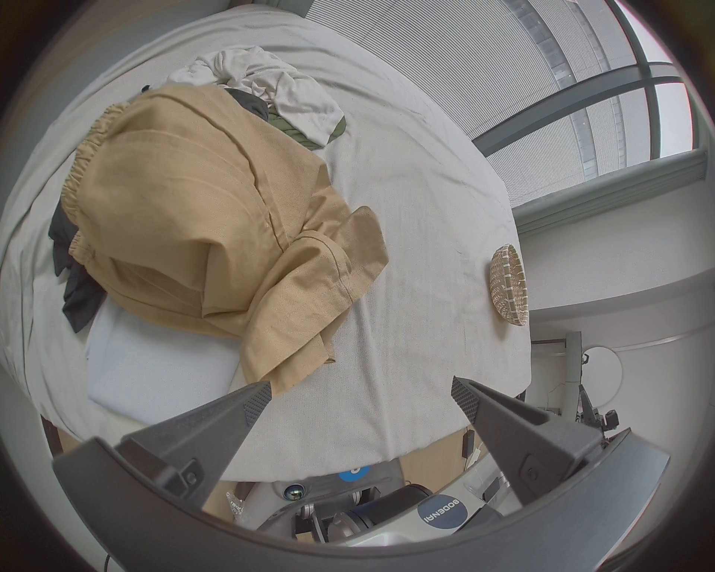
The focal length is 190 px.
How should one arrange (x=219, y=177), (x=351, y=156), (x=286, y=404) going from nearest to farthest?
1. (x=219, y=177)
2. (x=286, y=404)
3. (x=351, y=156)

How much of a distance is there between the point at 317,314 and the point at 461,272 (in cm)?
43.7

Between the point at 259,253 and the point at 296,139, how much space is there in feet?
0.809

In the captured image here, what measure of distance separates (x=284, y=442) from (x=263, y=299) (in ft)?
0.624

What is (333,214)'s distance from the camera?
9.29 inches

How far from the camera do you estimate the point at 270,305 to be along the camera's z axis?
0.421 feet

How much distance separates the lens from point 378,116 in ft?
1.312

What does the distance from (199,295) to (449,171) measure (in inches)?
28.32

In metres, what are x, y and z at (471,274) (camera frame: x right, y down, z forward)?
(0.314, -0.032, 0.480)

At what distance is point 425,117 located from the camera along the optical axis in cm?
57.9

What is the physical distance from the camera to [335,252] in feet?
0.534

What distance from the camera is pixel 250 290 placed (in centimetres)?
14.2

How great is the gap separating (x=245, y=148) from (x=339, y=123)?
0.317m

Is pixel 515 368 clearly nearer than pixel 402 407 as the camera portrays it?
No

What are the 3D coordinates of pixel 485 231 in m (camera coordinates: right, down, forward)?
(0.482, -0.204, 0.621)

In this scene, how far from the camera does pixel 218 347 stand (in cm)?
16.0

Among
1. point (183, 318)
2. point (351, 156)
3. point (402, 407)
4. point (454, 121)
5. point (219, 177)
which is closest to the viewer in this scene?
point (219, 177)

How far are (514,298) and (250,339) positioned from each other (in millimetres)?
612

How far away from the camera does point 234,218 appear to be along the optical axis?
9.4 cm

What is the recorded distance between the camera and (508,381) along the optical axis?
56.9cm

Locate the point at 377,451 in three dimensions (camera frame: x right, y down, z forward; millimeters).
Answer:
(33, 268, 252)

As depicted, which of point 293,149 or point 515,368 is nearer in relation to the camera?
point 293,149
